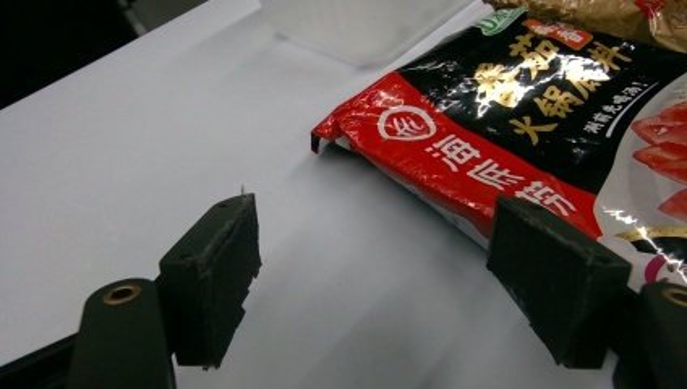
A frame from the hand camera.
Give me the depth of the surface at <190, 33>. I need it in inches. about 13.2 in
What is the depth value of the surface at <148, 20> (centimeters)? about 141.4 cm
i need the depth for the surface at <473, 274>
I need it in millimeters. about 138 mm
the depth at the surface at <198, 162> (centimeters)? about 21.1 cm
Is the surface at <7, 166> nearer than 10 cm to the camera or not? no
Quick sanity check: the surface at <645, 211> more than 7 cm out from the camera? yes
